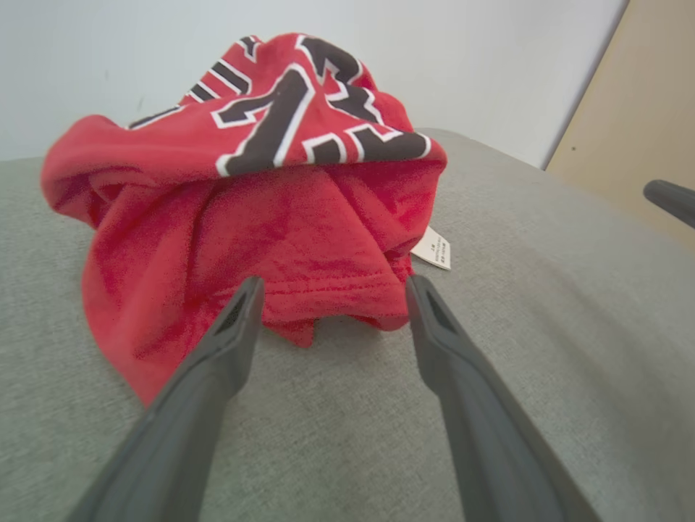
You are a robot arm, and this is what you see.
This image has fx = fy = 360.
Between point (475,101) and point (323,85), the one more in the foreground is point (323,85).
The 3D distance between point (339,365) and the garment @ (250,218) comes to 3.2 in.
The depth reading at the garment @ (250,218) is 5.3 in.
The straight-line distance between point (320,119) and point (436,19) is 27.2 in.
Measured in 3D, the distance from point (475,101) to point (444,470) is 35.3 in.
